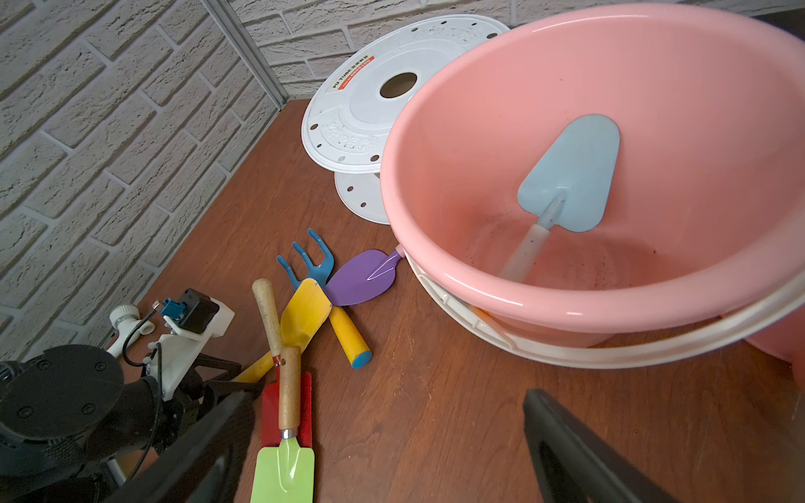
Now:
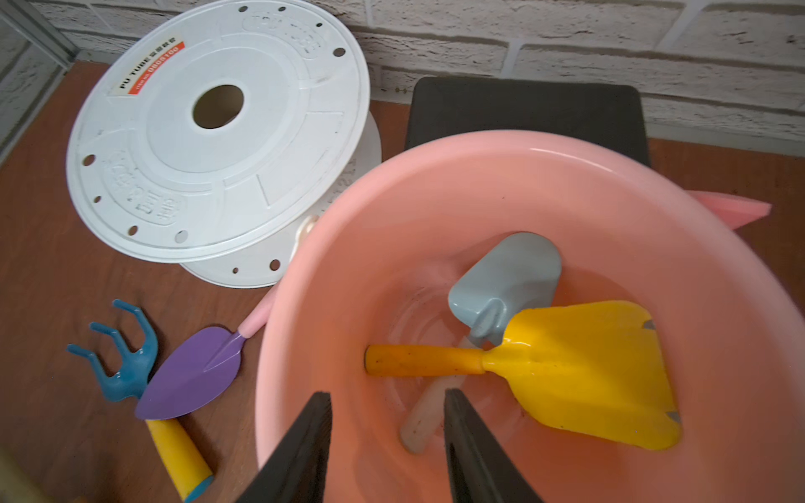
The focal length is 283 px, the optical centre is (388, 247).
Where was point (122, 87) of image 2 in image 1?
[334, 87]
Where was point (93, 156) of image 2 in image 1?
[317, 124]
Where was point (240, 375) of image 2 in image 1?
[393, 286]
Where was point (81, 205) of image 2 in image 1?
[310, 149]
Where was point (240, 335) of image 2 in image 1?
[394, 255]
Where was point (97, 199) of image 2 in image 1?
[319, 145]
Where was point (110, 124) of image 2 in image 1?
[326, 106]
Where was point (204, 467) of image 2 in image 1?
[365, 344]
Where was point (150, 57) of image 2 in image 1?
[351, 68]
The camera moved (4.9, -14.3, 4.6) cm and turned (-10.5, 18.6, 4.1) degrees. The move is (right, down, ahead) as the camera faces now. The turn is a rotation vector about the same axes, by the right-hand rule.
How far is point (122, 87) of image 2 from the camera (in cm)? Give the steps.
Match in image 1: (334, 87)
Lens distortion: small, but non-square pixels can throw off triangulation
Depth ≈ 30.6 cm
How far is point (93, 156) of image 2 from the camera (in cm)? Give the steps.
Match in image 1: (317, 124)
Lens distortion: small, but non-square pixels can throw off triangulation
Depth ≈ 28.2 cm
